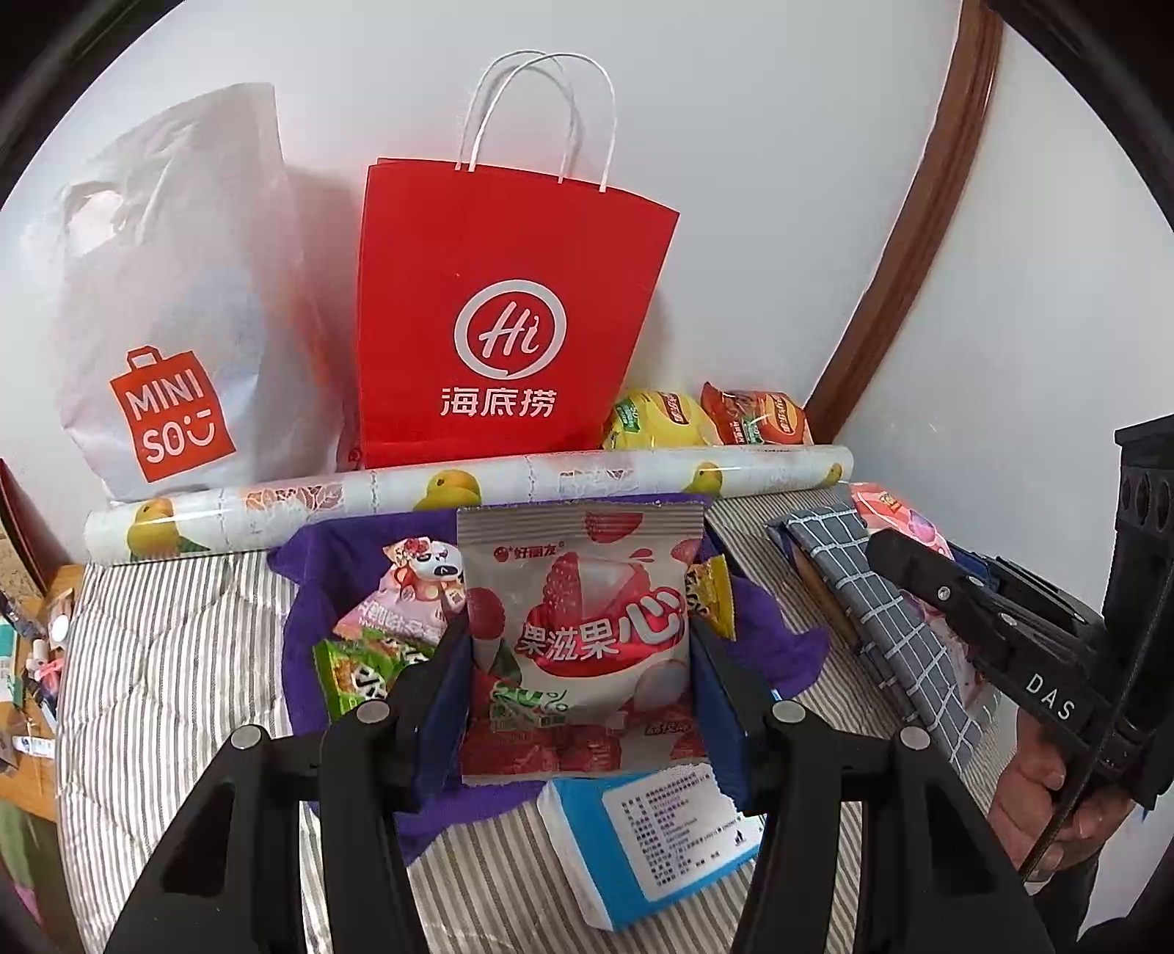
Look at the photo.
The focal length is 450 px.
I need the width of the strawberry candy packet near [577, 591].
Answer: 52 millimetres
